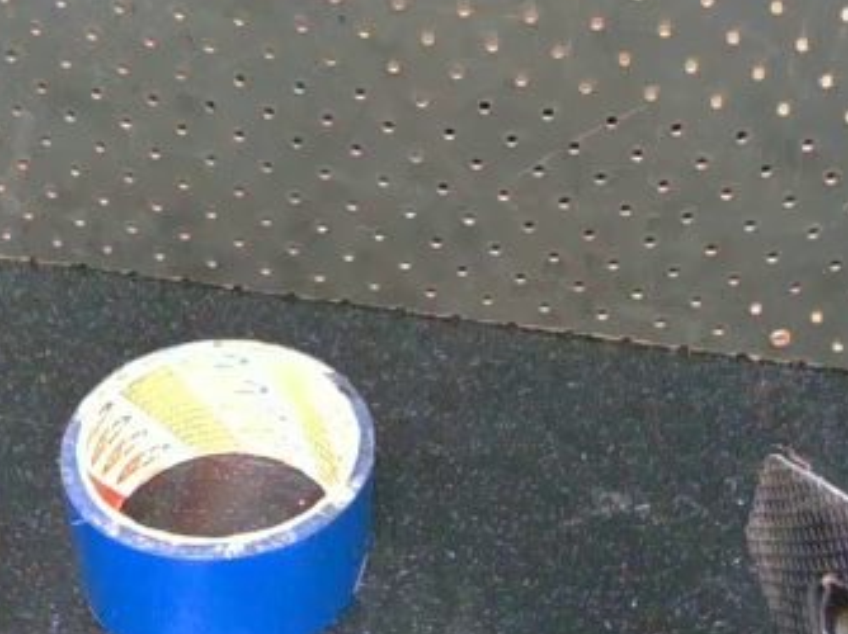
<question>If we cropped this photo down to only its left half, would the part of the pegboard at (666, 57) still be in it?
[A] yes
[B] no</question>
<answer>[B]</answer>
<question>If the blue tape roll at (199, 599) were pushed to the left in the image, would it end up nearer the photo's centre?
[A] yes
[B] no</question>
<answer>[B]</answer>
<question>Which direction, left or right, would a camera pan that heads away from the pegboard at (666, 57)?
[A] right
[B] left</question>
<answer>[B]</answer>
